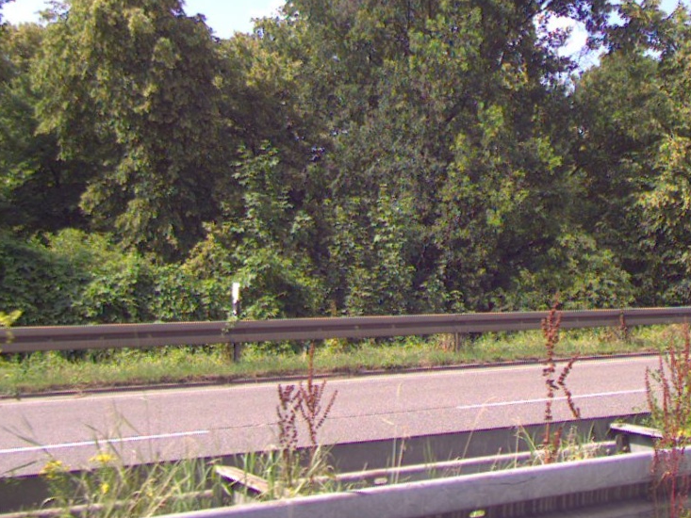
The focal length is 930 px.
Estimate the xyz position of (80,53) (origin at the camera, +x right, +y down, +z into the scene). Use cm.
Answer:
(-775, -580, 2735)

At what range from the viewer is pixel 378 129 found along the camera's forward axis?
32.5m

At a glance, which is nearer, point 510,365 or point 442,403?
point 442,403

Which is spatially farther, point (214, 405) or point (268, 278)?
point (268, 278)

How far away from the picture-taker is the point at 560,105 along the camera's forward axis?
3233 cm

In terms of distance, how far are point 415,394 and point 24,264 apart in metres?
8.80

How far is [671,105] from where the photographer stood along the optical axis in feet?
98.0

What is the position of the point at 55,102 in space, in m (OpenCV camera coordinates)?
(-9.19, -4.79, 29.59)

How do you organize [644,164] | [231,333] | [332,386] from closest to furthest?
[332,386] → [231,333] → [644,164]

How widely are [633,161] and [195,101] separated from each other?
561 inches

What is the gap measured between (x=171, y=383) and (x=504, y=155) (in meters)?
18.6

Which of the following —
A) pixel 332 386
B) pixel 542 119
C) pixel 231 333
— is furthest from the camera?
pixel 542 119

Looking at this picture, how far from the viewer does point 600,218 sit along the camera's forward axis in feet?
101

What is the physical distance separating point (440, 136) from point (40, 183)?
48.3 feet

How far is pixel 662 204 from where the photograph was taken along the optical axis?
28.9 metres

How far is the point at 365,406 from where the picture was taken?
9.86 meters

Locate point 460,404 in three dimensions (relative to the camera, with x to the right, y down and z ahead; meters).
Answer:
(1.23, 1.49, 9.90)

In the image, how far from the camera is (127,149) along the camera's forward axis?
28.3 meters

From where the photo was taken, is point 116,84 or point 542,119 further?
point 542,119

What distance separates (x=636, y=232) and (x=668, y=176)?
201 cm

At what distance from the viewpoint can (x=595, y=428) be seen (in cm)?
827

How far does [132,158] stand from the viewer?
28.3 metres

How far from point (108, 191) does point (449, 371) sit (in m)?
18.8
